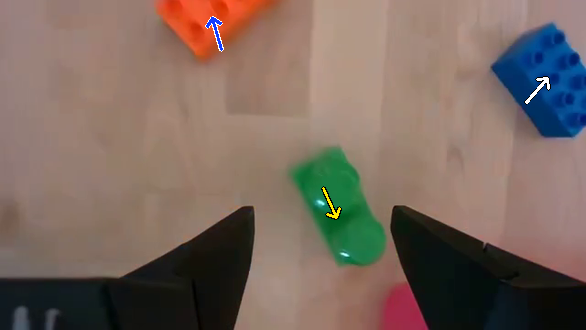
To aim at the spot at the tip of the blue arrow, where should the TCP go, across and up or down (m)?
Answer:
0.051 m left; 0.073 m up
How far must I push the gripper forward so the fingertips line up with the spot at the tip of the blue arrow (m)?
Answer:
around 0.066 m
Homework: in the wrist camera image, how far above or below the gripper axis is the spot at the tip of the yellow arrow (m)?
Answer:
0.022 m down
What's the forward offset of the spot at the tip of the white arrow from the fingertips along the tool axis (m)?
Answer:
around 0.083 m
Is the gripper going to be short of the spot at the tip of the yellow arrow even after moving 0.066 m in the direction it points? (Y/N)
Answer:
N
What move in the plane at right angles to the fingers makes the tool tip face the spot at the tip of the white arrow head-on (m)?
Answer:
0.137 m right; 0.044 m up
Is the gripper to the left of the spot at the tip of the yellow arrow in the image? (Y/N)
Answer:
Y
